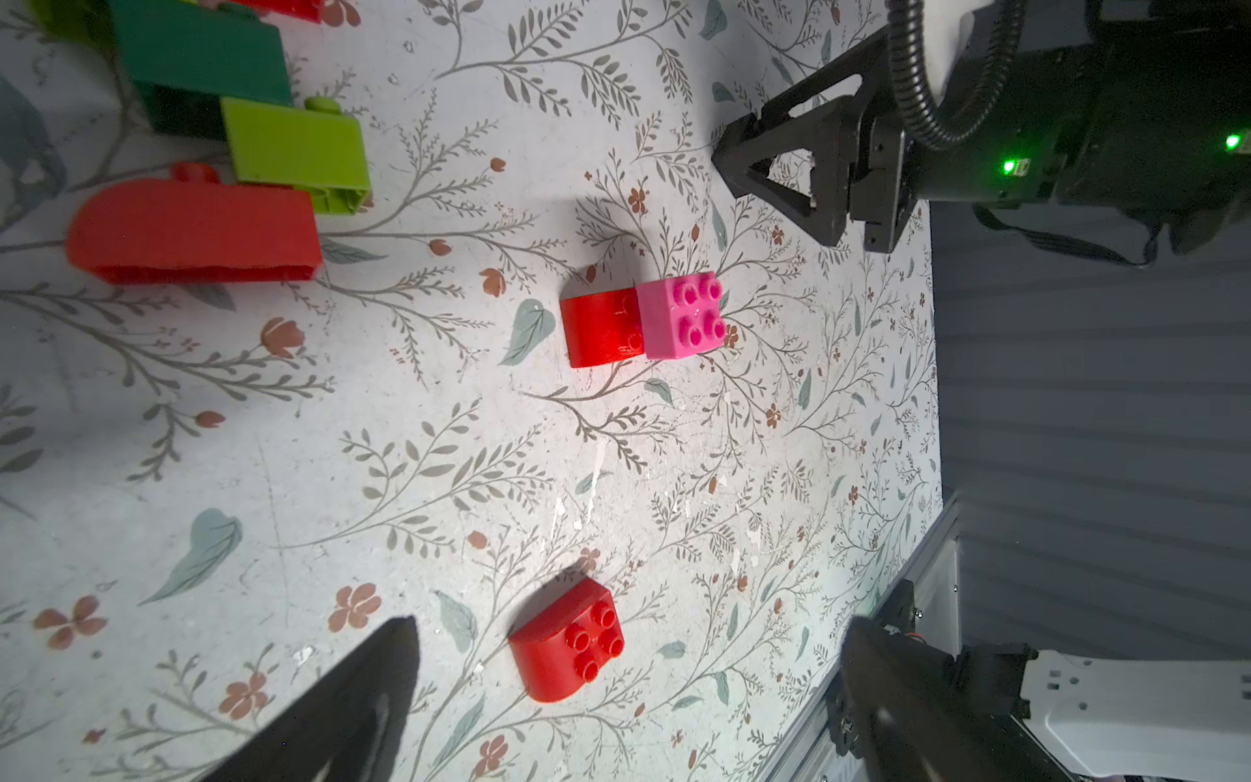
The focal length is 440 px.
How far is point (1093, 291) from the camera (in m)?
0.49
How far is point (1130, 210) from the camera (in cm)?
17.2
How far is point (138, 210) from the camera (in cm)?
10.3
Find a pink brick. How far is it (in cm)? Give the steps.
Location: (679, 302)
Endpoints: (641, 322), (720, 311)
Size in the image = √((720 - 641)² + (322 - 311)²) = 80 px
Physical size ≈ 3.5 cm
Depth = focal length × physical size / size in the image = 440 × 3.5 / 80 = 19.2 cm
